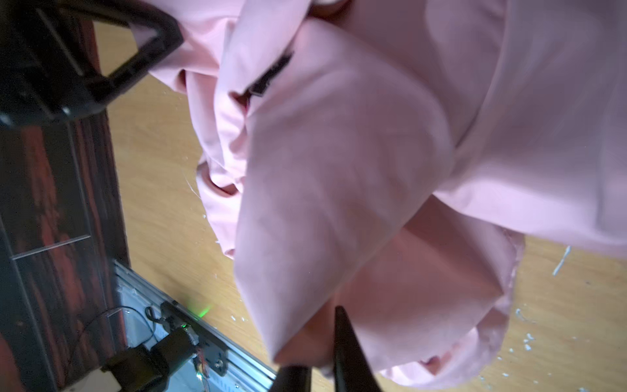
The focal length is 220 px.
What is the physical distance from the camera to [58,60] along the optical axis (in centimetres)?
10.1

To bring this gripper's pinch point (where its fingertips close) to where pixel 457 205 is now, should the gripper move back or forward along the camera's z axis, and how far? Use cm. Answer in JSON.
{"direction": "forward", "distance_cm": 5.7}

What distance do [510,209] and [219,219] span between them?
26.4 centimetres

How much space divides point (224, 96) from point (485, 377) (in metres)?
0.330

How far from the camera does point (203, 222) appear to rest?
0.375 meters

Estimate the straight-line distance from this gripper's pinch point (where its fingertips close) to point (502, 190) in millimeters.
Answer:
128

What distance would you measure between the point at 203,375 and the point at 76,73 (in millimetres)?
536

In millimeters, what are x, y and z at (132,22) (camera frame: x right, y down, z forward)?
(-119, -102, 139)

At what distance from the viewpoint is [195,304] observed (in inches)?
17.50

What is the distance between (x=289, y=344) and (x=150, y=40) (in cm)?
18.8

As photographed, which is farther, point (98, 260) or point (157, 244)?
point (98, 260)

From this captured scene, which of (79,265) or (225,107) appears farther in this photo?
(79,265)

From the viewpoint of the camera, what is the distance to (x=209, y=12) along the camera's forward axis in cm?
14.8

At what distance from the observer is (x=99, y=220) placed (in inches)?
21.08

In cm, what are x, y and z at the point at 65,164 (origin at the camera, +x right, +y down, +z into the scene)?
(-53.8, -5.9, 46.5)

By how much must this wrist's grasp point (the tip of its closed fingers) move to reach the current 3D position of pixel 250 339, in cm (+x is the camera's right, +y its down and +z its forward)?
(-12.0, 18.9, 29.0)

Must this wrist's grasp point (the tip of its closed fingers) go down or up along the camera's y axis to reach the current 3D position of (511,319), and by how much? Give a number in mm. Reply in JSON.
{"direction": "down", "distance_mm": 57}

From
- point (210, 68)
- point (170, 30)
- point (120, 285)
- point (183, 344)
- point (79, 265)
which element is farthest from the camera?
point (120, 285)

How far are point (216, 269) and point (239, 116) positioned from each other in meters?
0.331

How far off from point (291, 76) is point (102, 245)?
71.1cm

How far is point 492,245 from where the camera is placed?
166 millimetres

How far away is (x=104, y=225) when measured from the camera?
21.54 inches

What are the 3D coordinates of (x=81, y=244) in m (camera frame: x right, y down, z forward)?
(-0.560, 0.112, 0.515)

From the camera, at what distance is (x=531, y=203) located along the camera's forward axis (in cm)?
12.8

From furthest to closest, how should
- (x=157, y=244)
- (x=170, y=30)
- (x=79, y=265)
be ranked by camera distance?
1. (x=79, y=265)
2. (x=157, y=244)
3. (x=170, y=30)

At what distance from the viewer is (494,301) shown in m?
0.158

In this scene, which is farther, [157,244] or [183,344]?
[157,244]
